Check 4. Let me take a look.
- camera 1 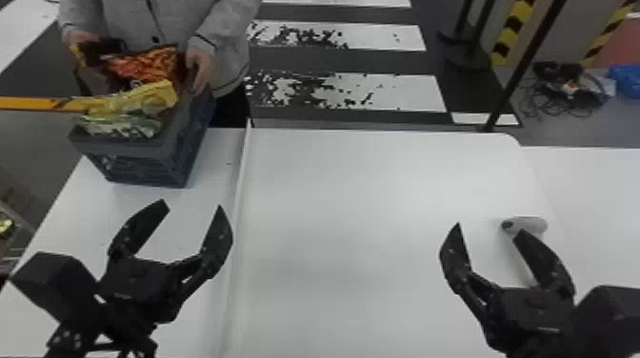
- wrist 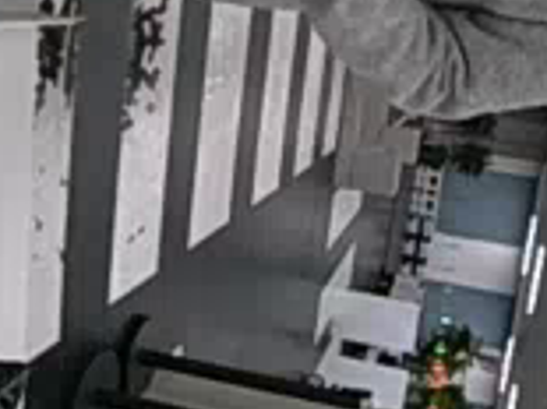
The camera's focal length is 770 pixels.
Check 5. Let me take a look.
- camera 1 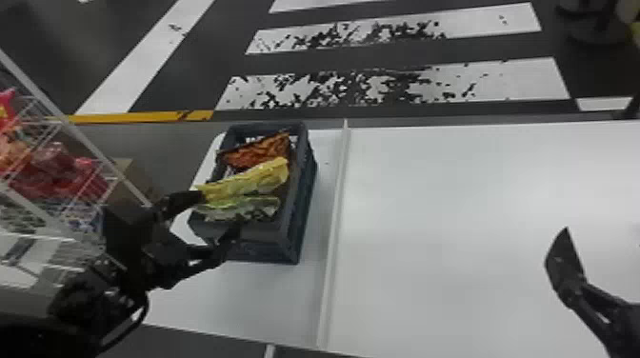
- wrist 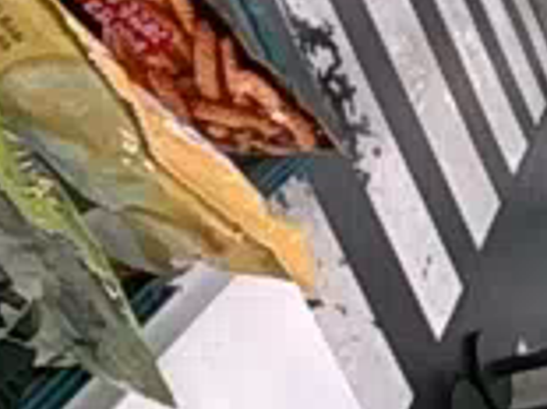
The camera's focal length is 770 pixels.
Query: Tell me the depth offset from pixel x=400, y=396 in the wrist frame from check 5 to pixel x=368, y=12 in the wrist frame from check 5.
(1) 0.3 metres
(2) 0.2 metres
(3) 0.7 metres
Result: 3
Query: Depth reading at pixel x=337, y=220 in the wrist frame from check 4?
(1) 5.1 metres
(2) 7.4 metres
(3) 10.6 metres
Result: 2
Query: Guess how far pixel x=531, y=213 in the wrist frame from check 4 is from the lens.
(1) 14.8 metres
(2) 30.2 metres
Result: 1
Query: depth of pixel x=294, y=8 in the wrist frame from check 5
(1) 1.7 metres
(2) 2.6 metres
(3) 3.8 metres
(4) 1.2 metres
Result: 2
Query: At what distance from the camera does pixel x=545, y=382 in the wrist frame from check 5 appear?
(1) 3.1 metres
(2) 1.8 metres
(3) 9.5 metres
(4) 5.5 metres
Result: 1
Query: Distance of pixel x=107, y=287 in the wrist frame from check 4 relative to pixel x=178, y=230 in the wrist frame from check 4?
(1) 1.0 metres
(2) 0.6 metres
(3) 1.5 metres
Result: 2
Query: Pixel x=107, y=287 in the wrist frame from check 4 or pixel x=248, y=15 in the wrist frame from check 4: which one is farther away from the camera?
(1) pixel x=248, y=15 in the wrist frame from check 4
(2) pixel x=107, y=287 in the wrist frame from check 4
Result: 1
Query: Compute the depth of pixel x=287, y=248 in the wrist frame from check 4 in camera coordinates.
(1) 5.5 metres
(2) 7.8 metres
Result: 1
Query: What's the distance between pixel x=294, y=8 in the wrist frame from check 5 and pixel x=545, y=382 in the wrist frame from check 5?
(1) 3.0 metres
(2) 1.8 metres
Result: 2
